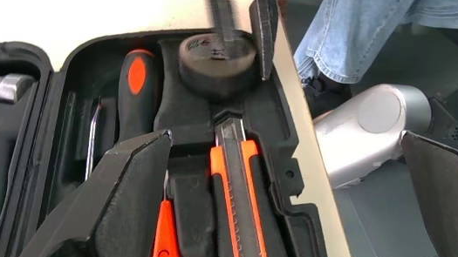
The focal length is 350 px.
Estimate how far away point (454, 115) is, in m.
0.383
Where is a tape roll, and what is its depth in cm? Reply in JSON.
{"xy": [194, 58], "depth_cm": 22.1}
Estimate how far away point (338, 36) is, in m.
0.836
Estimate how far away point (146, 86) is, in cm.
22.6
